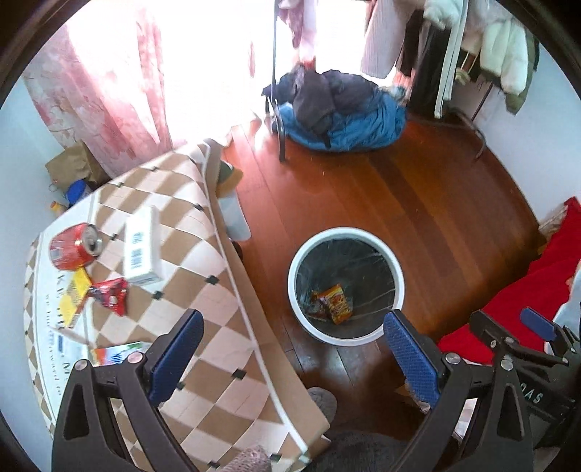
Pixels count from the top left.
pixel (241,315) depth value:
27.0 cm
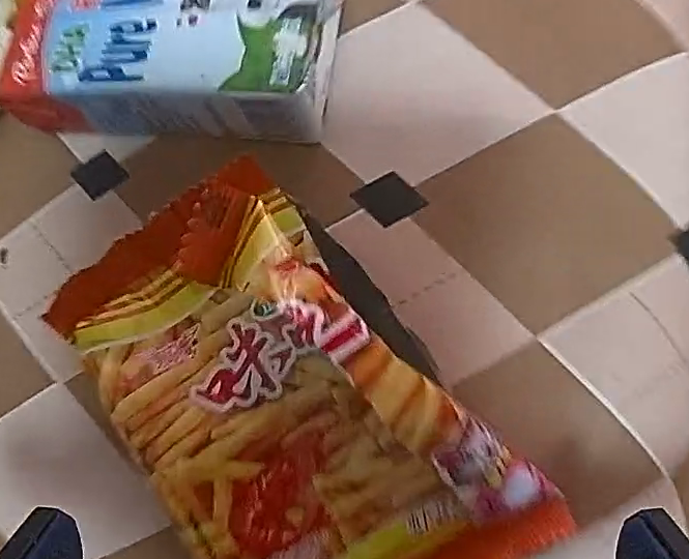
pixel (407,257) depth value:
15.8 cm
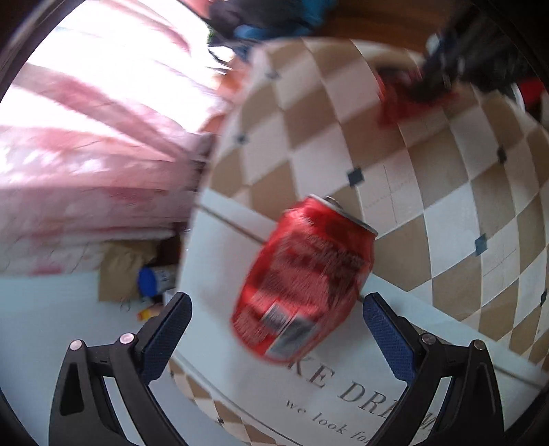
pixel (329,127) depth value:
14.0 cm
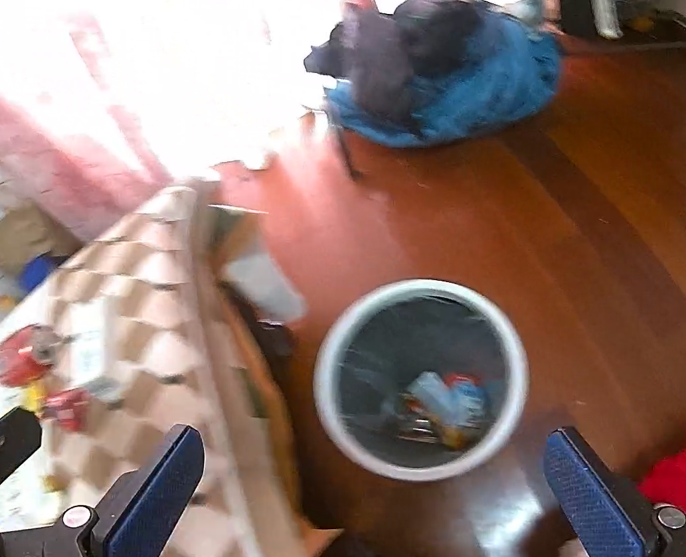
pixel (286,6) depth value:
88.8 cm
